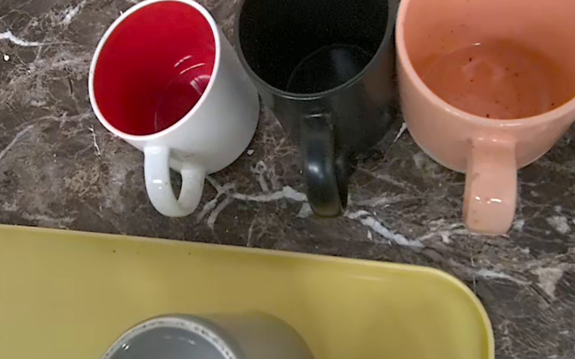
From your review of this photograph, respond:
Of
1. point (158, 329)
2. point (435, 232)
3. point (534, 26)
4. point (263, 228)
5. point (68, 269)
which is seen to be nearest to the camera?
point (158, 329)

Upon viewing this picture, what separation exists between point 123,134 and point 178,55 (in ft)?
0.26

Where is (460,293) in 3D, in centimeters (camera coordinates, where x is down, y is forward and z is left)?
(5.6, 27.0, -9.1)

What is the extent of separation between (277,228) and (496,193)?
0.15m

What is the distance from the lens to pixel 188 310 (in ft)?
1.03

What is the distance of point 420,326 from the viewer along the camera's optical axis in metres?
0.28

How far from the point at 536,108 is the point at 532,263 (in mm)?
82

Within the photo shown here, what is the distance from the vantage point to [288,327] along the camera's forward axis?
0.29m

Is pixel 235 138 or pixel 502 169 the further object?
pixel 235 138

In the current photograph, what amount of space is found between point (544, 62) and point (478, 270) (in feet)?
0.38

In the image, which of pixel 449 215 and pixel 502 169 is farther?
pixel 449 215

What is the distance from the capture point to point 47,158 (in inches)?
14.70

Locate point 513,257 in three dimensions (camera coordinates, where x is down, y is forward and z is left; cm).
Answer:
(4.0, 28.0, -12.4)

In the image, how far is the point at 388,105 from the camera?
0.27 metres

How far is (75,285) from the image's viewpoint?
1.103 feet

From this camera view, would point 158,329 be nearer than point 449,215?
Yes

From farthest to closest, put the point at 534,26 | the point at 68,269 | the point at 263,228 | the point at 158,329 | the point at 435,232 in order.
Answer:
the point at 68,269 > the point at 263,228 > the point at 435,232 > the point at 534,26 > the point at 158,329

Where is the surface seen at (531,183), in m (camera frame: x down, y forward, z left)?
(0.001, 0.287, -0.138)

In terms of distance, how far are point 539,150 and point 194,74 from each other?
215 millimetres

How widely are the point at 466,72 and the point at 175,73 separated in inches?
7.43

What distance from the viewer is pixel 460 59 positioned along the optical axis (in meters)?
0.30

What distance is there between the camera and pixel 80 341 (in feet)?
1.07

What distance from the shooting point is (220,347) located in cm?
19.0
